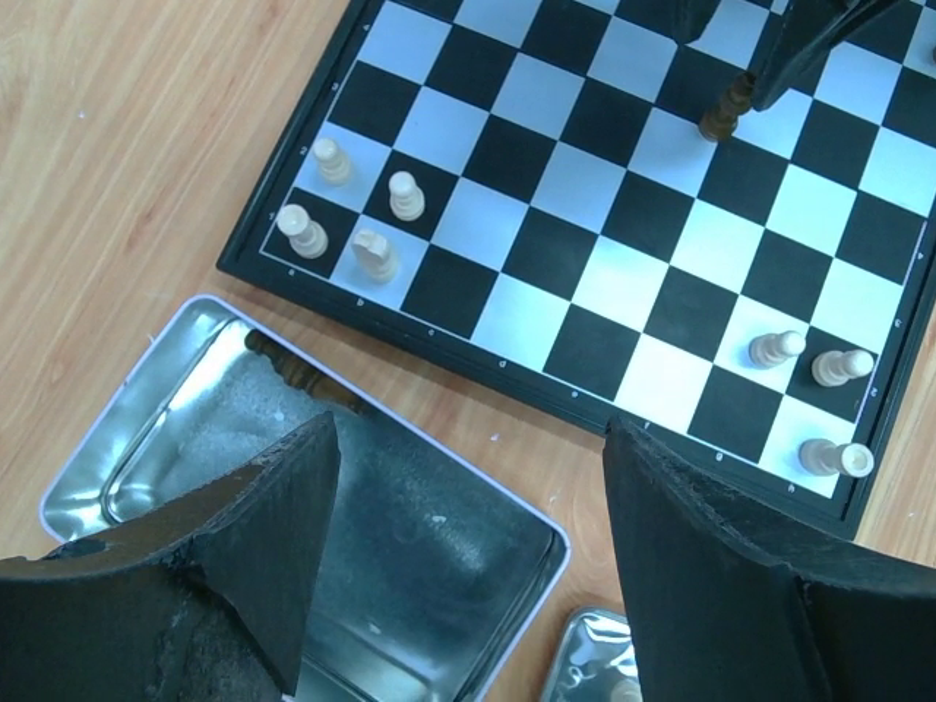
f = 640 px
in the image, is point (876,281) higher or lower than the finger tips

Higher.

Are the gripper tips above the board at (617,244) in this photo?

No.

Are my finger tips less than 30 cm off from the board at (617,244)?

Yes.

